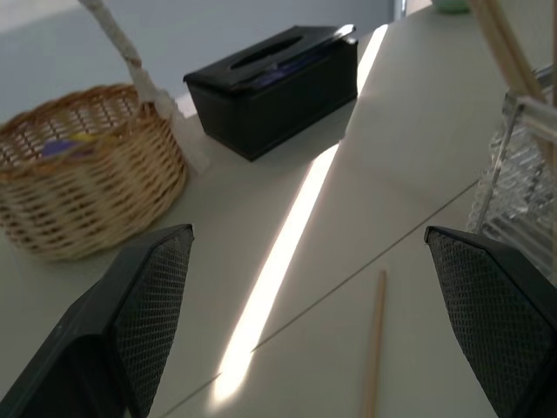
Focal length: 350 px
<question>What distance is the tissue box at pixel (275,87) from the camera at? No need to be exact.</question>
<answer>40 centimetres</answer>
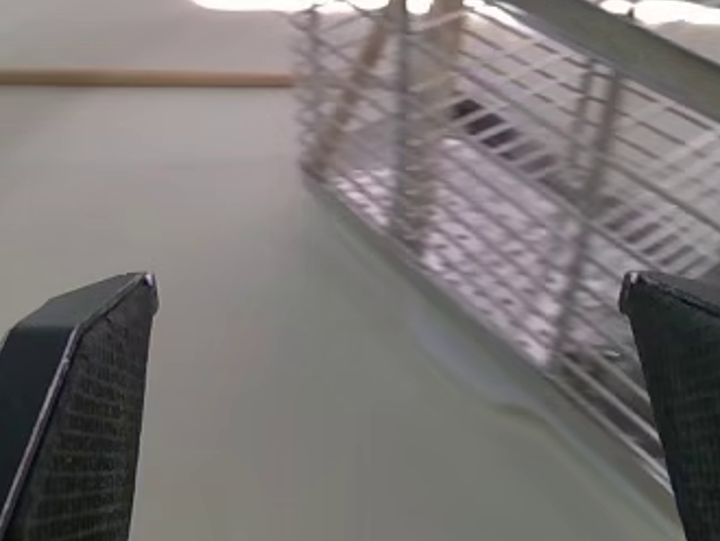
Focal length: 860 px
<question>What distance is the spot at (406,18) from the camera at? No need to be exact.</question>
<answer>25 centimetres</answer>
